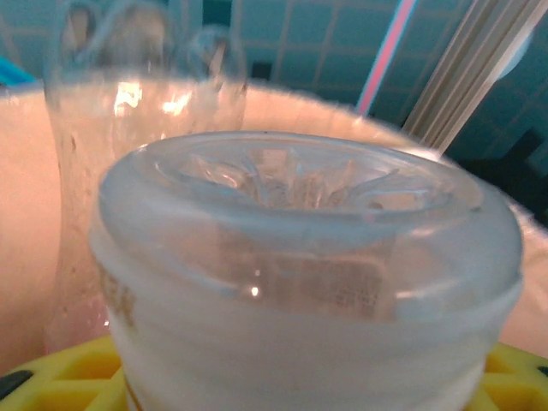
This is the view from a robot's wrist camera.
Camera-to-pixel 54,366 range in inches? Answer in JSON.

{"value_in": 2.4}

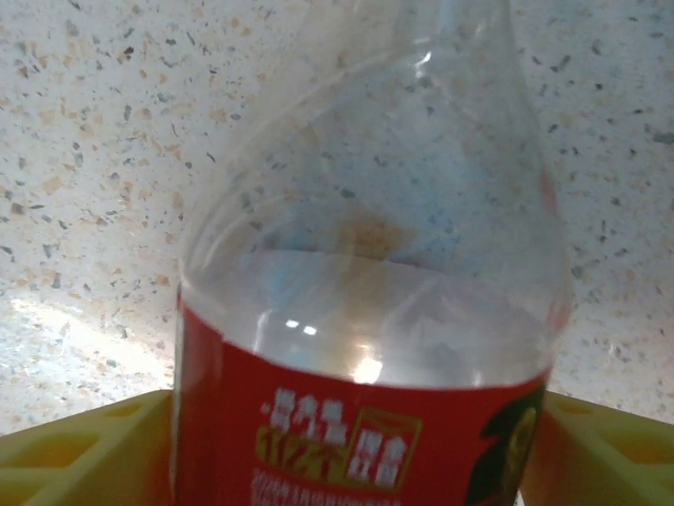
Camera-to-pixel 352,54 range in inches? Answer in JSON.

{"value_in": 4.1}

